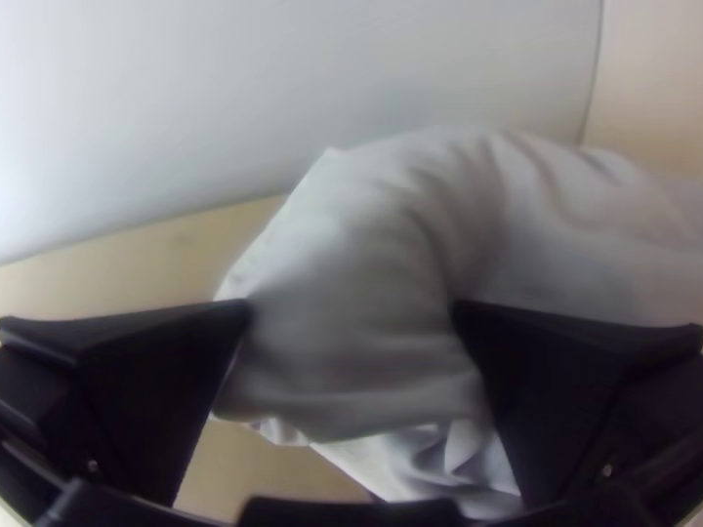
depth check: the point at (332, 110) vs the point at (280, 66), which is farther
The point at (332, 110).
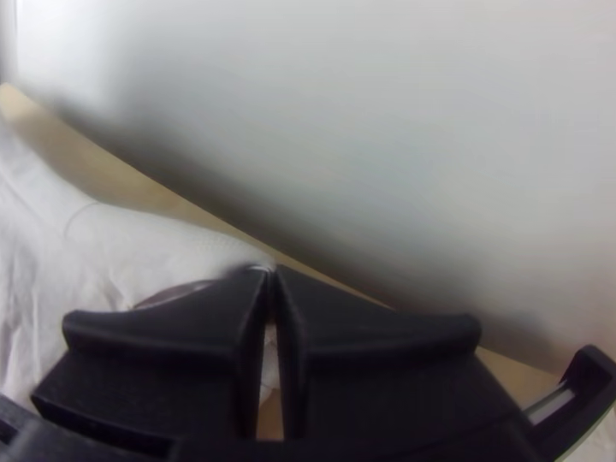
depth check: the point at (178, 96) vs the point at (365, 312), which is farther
The point at (178, 96).
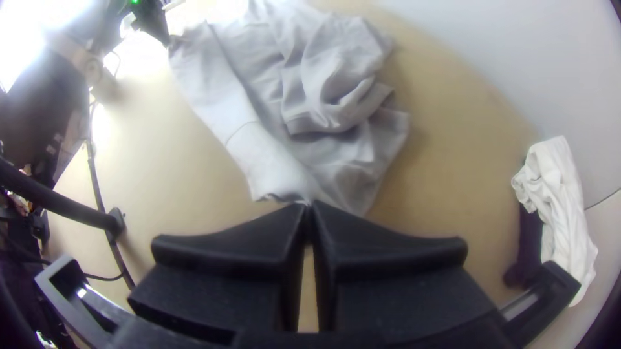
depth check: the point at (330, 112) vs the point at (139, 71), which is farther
The point at (139, 71).
